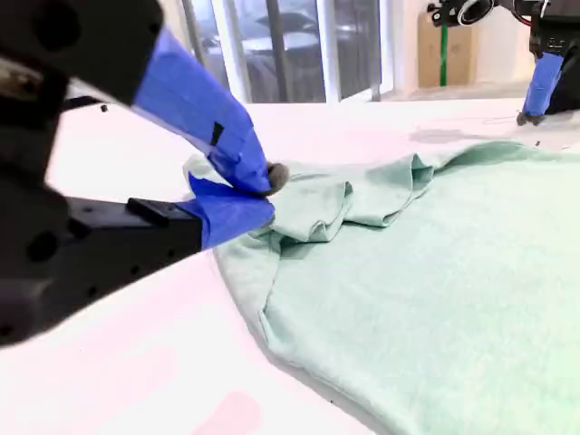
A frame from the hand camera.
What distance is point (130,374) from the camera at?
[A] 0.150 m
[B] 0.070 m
A
